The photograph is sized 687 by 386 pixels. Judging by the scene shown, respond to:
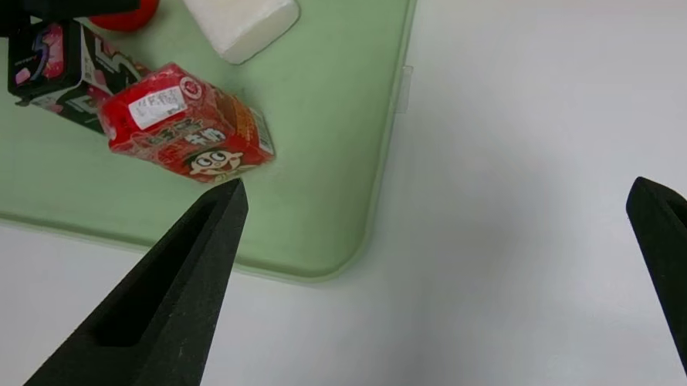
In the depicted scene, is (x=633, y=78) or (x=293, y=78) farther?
(x=293, y=78)

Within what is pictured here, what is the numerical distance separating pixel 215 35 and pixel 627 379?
0.307 metres

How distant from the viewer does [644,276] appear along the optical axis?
23.9 centimetres

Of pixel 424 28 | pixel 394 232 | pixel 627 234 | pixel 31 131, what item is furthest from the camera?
pixel 31 131

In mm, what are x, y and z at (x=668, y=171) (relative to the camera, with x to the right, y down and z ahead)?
(171, -12, 247)

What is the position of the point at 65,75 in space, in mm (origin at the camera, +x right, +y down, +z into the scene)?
(-148, -63, 285)

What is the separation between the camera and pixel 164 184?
1.134 feet

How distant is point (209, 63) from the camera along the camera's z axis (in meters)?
0.357

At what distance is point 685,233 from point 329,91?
257 millimetres

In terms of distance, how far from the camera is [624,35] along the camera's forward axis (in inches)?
10.69

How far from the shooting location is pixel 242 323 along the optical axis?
30.6cm

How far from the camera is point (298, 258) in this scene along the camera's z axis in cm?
30.3

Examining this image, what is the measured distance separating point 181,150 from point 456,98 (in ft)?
0.517

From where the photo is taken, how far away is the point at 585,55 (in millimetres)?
276

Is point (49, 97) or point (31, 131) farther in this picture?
point (31, 131)

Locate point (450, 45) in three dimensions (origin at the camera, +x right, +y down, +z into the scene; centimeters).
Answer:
(6.6, -9.0, 30.5)

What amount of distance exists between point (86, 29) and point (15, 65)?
4.3 cm

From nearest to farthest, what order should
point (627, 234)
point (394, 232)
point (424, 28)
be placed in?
point (627, 234) → point (394, 232) → point (424, 28)

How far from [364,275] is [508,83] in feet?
0.458

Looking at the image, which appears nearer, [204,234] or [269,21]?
[204,234]

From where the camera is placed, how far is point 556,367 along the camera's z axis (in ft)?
0.798

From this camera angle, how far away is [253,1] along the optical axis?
323 millimetres

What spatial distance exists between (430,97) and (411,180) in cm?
5.2
